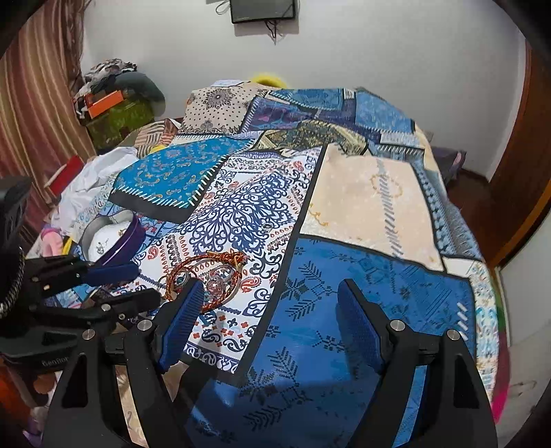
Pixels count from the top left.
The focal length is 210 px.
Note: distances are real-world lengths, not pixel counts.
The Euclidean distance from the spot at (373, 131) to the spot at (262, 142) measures 32.7 centimeters.
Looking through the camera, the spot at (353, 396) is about 8.5 centimeters away.
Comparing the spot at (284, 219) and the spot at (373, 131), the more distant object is the spot at (373, 131).
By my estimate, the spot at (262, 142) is 43.6 centimeters from the camera.
